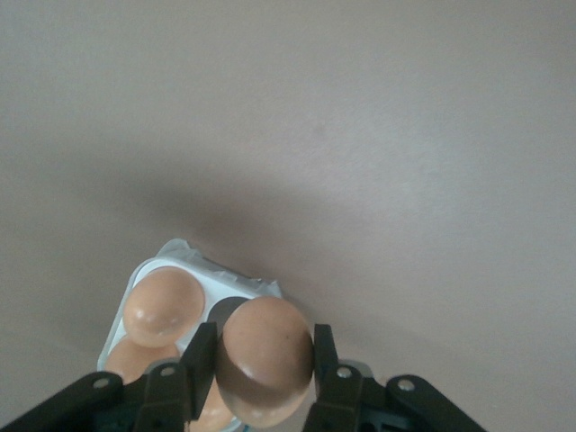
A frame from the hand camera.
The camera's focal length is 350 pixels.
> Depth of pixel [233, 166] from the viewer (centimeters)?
approx. 24.2 cm
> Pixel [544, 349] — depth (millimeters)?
approx. 251 mm
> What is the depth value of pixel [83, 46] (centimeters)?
approx. 23.5 cm
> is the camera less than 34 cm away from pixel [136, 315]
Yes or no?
yes
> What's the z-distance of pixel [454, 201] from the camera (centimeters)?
approx. 24.1 cm
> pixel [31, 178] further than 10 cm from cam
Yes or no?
yes
